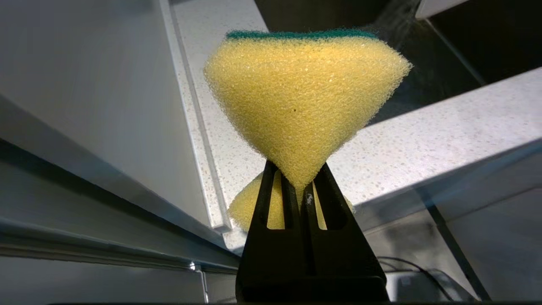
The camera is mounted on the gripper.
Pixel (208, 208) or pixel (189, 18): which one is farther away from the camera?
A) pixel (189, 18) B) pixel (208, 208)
A
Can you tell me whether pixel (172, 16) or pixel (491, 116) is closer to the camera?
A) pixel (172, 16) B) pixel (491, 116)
B
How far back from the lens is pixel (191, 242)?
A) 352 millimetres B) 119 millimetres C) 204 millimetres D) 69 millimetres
A
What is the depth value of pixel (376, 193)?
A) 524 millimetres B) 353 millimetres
B
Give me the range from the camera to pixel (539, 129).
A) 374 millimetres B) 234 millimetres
A
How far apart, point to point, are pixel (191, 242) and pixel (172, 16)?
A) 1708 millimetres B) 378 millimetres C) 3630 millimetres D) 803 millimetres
B
